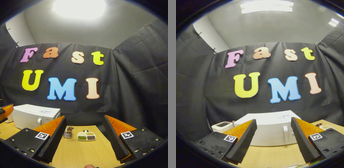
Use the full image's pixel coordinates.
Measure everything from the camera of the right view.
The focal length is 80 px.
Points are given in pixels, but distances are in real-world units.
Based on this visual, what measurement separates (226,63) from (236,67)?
231 millimetres

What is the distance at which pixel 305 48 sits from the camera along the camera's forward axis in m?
0.99

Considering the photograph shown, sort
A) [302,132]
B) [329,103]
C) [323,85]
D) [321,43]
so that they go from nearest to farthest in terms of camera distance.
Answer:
[302,132] < [329,103] < [323,85] < [321,43]

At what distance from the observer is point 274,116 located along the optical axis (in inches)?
19.90

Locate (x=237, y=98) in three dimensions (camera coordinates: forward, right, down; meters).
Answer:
(0.840, -0.273, 0.191)

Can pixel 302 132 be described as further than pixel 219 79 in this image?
No

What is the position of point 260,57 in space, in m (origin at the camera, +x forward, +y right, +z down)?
(1.029, 0.001, -0.442)

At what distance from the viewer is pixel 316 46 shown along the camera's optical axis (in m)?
0.96

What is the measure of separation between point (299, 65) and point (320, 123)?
857mm

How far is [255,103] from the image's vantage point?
2.659 feet

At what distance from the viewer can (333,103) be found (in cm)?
59.3

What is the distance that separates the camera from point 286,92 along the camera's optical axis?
802mm

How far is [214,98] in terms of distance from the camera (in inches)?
33.79

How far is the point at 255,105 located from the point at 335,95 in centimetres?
111.1

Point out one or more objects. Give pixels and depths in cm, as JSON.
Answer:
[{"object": "small white appliance", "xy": [222, 126], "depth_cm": 50.9}, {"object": "white microwave oven", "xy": [268, 132], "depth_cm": 35.9}]

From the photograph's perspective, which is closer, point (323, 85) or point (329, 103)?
point (329, 103)

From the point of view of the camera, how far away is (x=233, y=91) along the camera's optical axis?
873mm

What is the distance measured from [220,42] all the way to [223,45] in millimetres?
226
